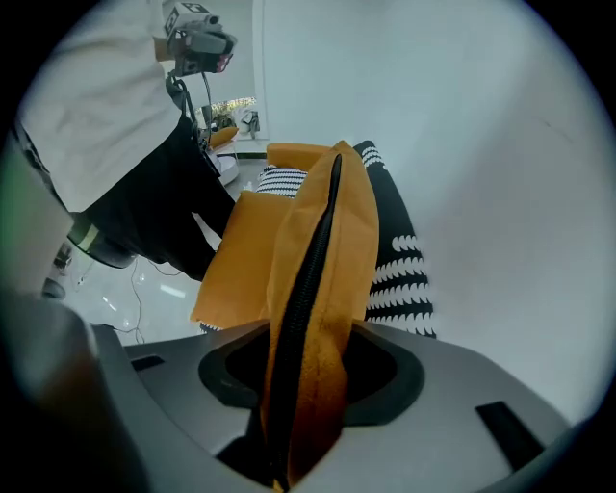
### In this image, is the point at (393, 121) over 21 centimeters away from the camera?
Yes

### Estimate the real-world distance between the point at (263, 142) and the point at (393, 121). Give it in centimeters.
167.9 centimeters

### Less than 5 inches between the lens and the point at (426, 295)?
No

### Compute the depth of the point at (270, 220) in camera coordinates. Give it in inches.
18.0 inches

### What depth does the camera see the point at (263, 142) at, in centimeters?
159.3 centimeters

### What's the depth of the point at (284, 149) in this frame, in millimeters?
877 millimeters

